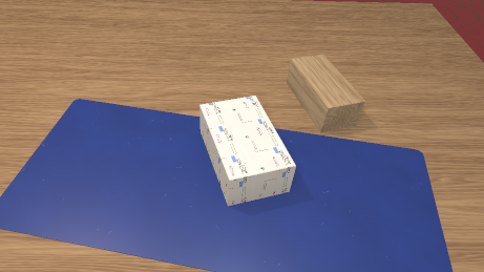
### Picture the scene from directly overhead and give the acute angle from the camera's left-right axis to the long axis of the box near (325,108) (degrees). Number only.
71

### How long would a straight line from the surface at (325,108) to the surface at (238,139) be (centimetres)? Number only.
15.5

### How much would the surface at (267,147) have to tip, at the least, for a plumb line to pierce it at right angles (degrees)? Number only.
0

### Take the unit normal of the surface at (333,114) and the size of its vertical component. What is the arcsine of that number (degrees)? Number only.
0

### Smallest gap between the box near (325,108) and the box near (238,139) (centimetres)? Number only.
9.6

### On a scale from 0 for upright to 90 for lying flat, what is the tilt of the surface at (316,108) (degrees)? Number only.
0

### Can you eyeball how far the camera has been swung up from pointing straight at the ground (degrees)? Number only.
46

